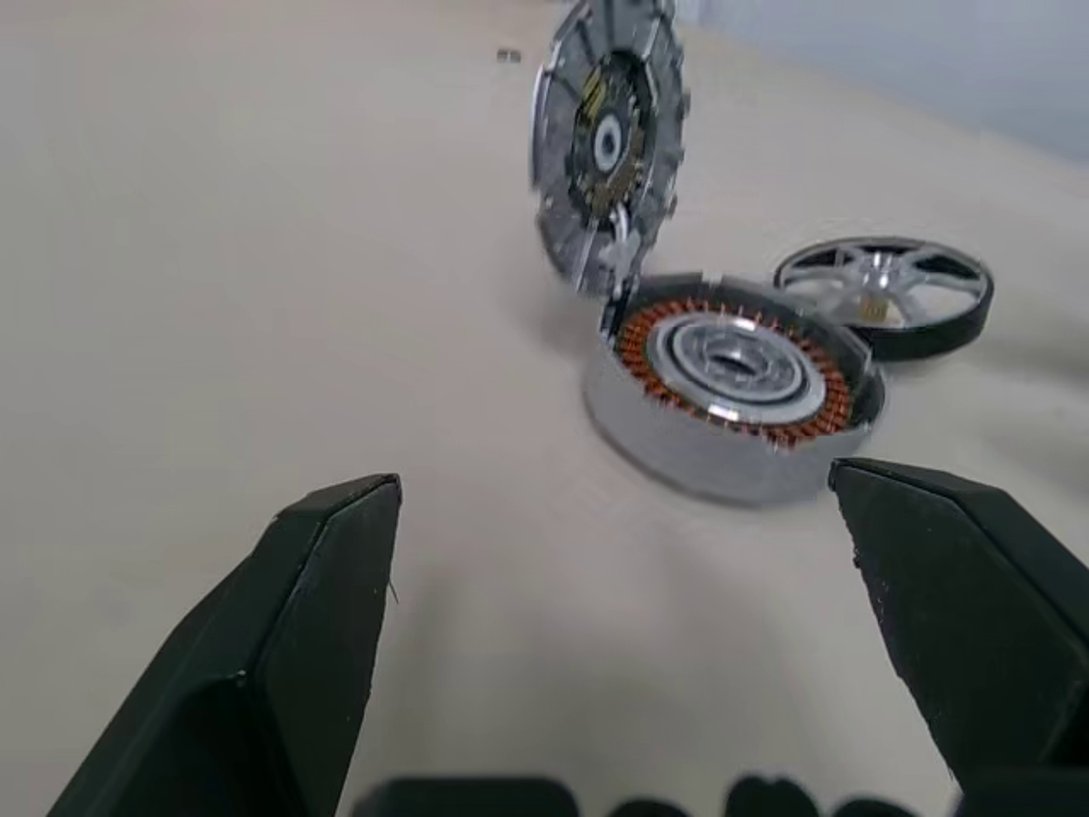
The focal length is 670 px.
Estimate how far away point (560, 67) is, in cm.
16.8
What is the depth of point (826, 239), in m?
0.348
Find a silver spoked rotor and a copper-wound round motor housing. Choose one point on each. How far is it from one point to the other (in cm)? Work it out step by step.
Silver spoked rotor: pixel (610, 101), depth ~ 19.7 cm
Copper-wound round motor housing: pixel (727, 390), depth ~ 20.1 cm
Offset in the image plane ~ 9.4 cm
Depth offset = 20.1 - 19.7 = 0.4 cm
Total distance = sqrt(offset in the image plane**2 + depth offset**2) = sqrt(9.4**2 + 0.4**2) = 9.4 cm
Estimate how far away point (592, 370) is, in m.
0.210
